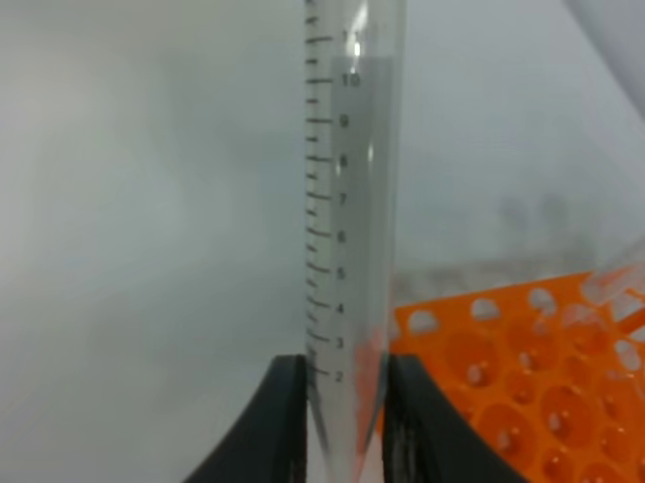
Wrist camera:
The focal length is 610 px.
The distance between the lens and the spot at pixel column 161, row 352 is 11.1 inches.
The vector from the spot at pixel column 269, row 352 to the spot at pixel column 161, row 352 has a length of 2.0 inches.
In camera coordinates, the spot at pixel column 269, row 352 has a depth of 11.8 inches.
In the comparison between the spot at pixel column 9, row 239 and the spot at pixel column 587, row 92, the closer to the camera is the spot at pixel column 9, row 239.
